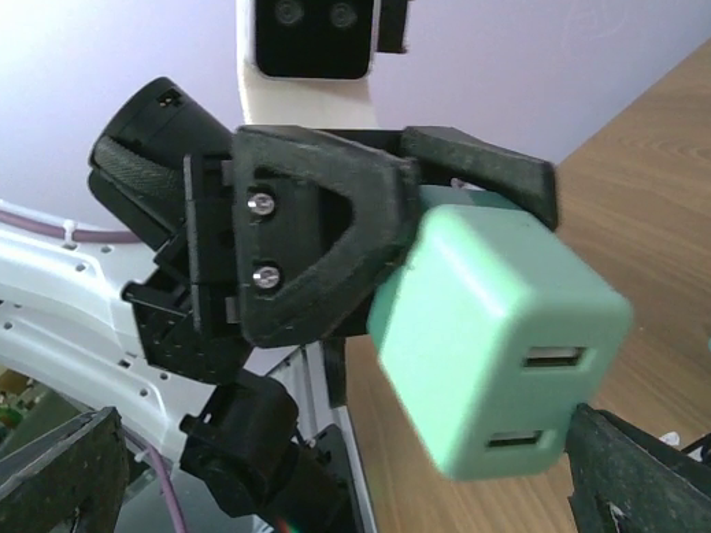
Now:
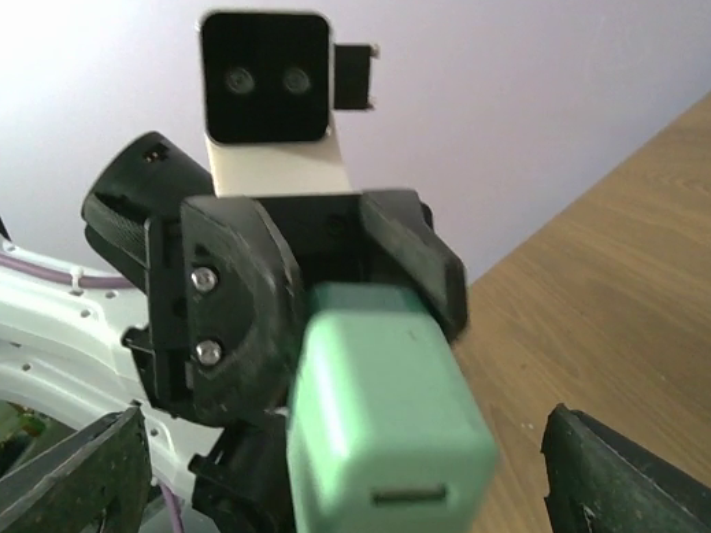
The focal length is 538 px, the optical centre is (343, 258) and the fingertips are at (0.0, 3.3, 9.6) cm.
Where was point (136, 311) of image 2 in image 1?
[134, 266]
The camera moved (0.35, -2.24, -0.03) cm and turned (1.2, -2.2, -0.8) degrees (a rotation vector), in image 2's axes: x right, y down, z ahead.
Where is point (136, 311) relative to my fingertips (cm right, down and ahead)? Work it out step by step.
Match in image 1: (134, 266)
Lens distortion: small
Without the rotation = (134, 266) rotated by (-1.2, 2.2, 0.8) degrees = (157, 274)
Parallax in y = 274 - 311 = -37 px
Pixels from centre = 274 - 258 = 16 px
Depth = (focal length * move down - pixels from centre * move ahead) / parallax = (538 * (-2.24) - 16 * (-0.03)) / (-37) = (-1205.12 - (-0.48)) / (-37) = -1204.64 / (-37) = 32.6 cm
Right of the camera = (x - centre x) * depth / focal length = (136 - 343) * 32.6 / 538 = -12.5 cm
Down from the camera = (y - centre y) * depth / focal length = (311 - 258) * 32.6 / 538 = 3.2 cm
Offset = (right, down, depth) - fingertips = (-12.5, 3.2, 32.6) - (0.0, 3.3, 9.6) = (-12.5, -0.1, 23.0) cm
Would the fingertips close on that exact spot? no
